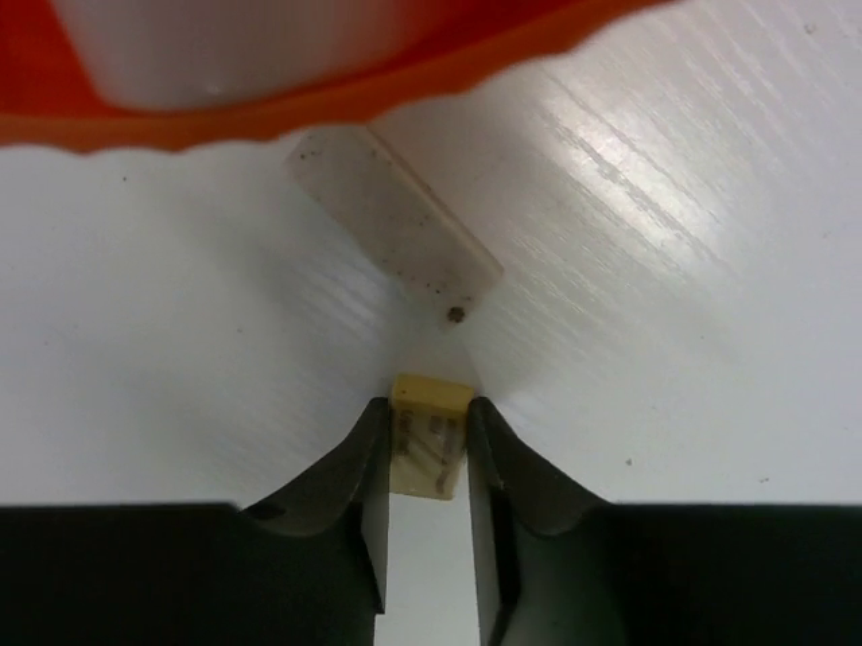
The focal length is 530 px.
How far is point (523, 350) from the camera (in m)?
0.141
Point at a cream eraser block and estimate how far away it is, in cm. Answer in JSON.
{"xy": [345, 167], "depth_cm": 11.8}
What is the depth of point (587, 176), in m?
0.121
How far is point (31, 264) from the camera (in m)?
0.137
